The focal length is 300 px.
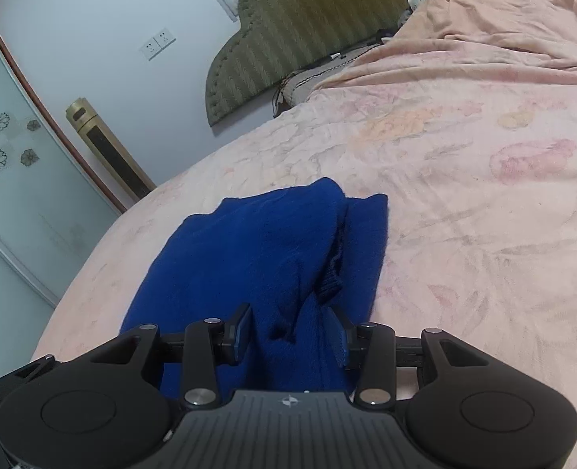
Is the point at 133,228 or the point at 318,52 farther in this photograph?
the point at 318,52

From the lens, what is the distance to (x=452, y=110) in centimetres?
27.3

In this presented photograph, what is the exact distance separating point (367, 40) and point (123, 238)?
1.38 metres

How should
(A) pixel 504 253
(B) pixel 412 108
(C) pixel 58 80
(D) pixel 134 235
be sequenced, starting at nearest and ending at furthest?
(A) pixel 504 253 → (B) pixel 412 108 → (D) pixel 134 235 → (C) pixel 58 80

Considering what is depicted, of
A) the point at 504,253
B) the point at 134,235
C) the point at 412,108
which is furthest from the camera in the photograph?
the point at 134,235

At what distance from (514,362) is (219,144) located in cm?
153.6

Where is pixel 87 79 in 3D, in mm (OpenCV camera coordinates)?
(-1075, -833, 1154)

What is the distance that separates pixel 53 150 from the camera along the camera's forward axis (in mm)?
1189

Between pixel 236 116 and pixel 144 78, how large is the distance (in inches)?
20.86

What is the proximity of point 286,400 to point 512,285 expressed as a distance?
0.459 feet

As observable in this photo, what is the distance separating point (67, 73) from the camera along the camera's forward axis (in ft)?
3.61

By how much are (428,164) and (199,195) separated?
40.4 centimetres

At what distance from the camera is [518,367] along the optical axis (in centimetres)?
9.6

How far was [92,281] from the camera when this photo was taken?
54.3 centimetres

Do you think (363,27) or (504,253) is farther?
(363,27)

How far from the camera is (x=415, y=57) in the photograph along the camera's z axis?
39.6 cm

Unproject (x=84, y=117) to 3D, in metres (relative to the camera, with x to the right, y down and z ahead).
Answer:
(-0.934, -0.543, 1.049)

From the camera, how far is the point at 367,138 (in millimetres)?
330

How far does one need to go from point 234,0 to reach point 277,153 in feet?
3.97

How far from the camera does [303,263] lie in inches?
7.12

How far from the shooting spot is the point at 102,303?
421 mm

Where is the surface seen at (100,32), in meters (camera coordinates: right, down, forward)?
(-0.971, -1.052, 1.034)
